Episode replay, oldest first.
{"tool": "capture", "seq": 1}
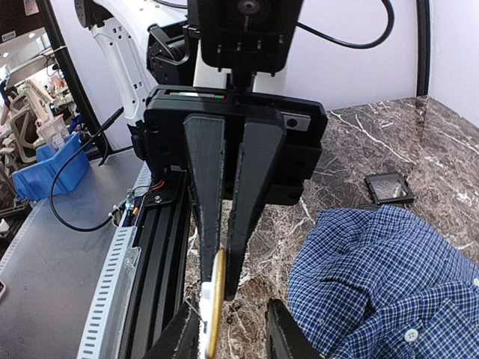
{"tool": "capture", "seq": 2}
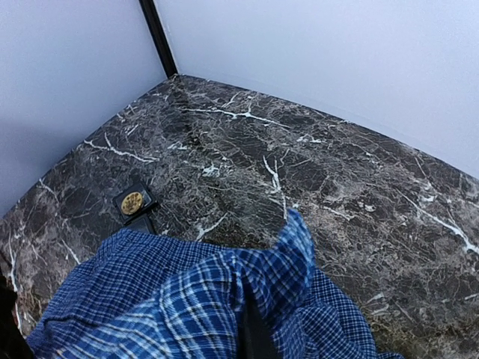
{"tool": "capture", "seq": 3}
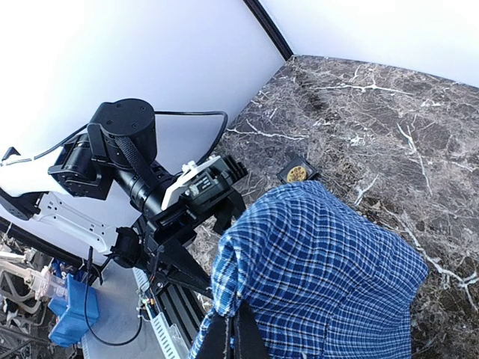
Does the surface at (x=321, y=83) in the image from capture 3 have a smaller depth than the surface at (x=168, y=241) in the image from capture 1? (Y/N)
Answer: N.
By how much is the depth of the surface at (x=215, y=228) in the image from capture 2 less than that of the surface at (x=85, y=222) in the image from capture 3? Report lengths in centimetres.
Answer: 12.3 cm.
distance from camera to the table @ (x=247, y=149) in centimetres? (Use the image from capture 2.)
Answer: 45.1 cm.
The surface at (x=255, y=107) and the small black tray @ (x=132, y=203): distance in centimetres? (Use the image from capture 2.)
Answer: 31.8 cm.
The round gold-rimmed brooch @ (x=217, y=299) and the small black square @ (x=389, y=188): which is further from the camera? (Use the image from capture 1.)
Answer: The small black square.
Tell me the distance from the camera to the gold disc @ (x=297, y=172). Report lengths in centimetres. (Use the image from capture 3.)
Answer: 50.3 cm.
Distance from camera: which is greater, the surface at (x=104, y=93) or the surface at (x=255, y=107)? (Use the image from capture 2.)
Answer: The surface at (x=104, y=93).
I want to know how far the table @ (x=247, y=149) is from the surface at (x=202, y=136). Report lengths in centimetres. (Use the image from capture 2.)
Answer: 10.5 cm.
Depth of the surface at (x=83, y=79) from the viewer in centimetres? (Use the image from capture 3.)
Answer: 54.3 cm.
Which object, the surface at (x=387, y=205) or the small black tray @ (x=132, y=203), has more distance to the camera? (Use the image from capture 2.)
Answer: The small black tray @ (x=132, y=203).
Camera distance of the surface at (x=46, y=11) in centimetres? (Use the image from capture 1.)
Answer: 45.4 cm.
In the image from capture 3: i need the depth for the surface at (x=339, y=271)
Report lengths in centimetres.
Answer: 12.1 cm.
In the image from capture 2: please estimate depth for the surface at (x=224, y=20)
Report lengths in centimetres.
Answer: 50.0 cm.
